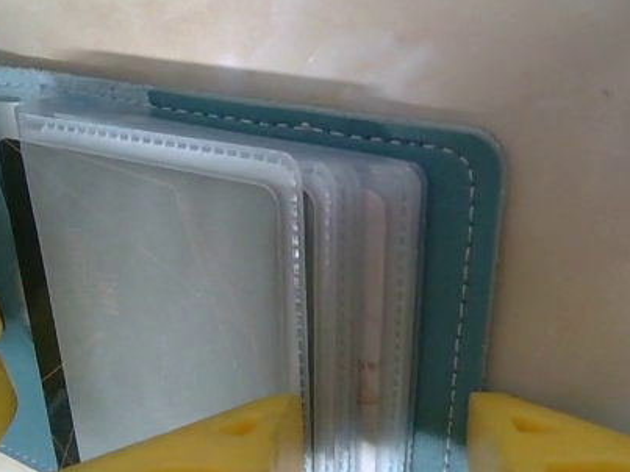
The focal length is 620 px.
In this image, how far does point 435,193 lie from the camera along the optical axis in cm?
8.2

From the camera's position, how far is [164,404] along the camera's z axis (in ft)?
0.385

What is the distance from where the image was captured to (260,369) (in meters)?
0.102

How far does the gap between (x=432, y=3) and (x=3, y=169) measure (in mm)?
92

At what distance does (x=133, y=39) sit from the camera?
4.10 inches

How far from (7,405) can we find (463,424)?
3.40 inches

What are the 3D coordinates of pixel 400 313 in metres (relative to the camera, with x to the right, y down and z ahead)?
(0.012, 0.011, 0.089)

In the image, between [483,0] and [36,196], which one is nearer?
[483,0]

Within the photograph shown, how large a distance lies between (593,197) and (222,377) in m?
0.066

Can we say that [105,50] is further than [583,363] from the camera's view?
Yes

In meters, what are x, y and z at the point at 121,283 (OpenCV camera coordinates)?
(-0.033, 0.008, 0.110)

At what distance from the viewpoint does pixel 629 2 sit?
0.065m

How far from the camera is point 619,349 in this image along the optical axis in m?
0.081

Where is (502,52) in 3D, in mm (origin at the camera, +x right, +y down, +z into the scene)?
(24, -23, 74)

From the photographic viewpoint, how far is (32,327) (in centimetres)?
14.2

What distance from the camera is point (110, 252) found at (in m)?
0.108

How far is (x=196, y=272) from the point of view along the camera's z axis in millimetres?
101

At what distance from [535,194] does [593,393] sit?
0.031 meters

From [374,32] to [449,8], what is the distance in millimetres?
11

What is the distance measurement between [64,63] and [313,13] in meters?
0.053

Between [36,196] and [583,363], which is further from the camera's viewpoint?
[36,196]
